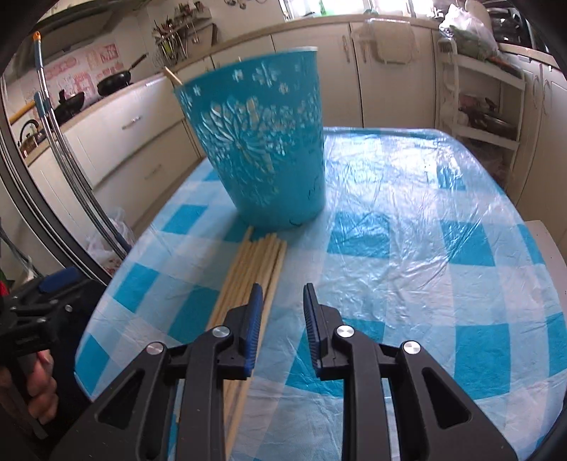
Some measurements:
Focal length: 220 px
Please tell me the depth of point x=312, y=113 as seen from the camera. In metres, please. 0.147
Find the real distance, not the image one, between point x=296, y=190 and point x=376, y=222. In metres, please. 0.083
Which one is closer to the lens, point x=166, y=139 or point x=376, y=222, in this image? point x=376, y=222
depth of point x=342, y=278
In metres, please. 0.164
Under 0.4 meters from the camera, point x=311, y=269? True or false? True
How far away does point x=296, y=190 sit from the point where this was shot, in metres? 0.185
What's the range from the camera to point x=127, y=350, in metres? 0.145
